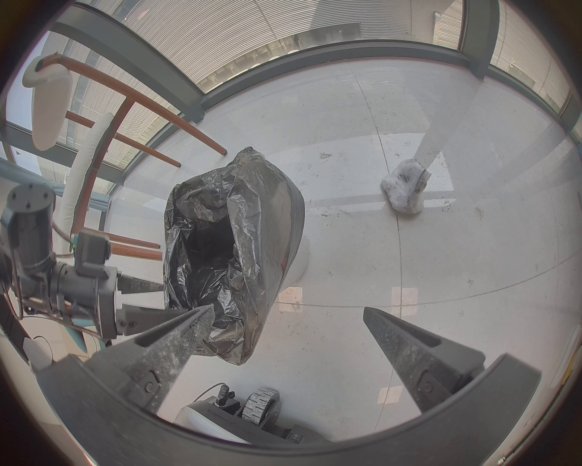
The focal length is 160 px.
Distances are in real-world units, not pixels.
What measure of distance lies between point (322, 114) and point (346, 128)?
99mm

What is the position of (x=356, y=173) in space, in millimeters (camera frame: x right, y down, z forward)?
(165, -150, 359)

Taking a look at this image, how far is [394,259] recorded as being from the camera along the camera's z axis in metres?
0.306

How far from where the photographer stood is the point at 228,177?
18.0 centimetres

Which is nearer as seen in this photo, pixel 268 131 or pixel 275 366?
pixel 275 366

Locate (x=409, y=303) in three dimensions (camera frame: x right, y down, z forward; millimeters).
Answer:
(266, 154, 279)

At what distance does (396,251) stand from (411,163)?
7.43 inches

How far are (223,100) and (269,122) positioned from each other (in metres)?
0.412

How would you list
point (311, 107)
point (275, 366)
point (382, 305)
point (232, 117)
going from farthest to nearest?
point (232, 117) → point (311, 107) → point (275, 366) → point (382, 305)

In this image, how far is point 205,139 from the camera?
0.430 meters

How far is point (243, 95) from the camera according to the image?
1.853ft

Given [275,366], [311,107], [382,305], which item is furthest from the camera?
[311,107]

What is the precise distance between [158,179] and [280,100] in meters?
0.806

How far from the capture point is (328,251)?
1.186 ft

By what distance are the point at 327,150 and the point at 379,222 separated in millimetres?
233

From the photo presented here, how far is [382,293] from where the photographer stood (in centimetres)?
30.5

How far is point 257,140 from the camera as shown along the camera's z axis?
484 mm

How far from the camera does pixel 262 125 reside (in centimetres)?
48.9

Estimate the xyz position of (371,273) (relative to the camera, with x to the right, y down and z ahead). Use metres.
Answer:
(0.182, 0.089, 0.320)

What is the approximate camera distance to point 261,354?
1.248ft

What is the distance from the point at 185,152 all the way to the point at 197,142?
93 millimetres

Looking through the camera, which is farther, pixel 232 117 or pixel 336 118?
pixel 232 117
